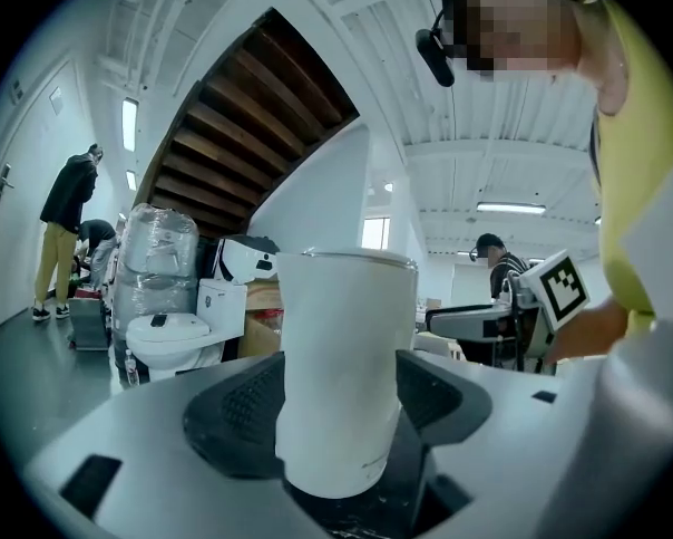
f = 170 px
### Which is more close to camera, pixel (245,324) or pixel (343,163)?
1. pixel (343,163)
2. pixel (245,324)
2

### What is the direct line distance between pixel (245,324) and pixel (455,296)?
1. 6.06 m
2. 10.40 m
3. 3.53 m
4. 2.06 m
1

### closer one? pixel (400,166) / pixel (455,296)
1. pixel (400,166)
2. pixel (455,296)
1

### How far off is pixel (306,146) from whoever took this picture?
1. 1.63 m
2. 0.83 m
1

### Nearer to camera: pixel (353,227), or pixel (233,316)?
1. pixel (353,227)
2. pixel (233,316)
2

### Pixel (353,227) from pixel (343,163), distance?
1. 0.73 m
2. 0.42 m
1

